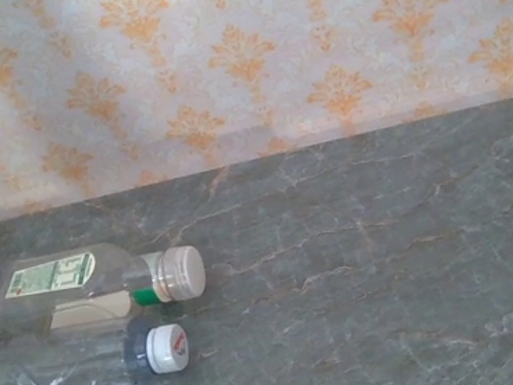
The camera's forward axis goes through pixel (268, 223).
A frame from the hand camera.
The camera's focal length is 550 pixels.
Can you work out the 3D position of the green label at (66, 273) relative to the camera? Please use x right, y up, z backward and give the numbers in millimetres.
(-155, -38, -416)
Give me the signed offset of the bottle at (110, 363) from the camera along each of the axes x right, y up, z backward, in millimetres.
(-107, -95, -367)
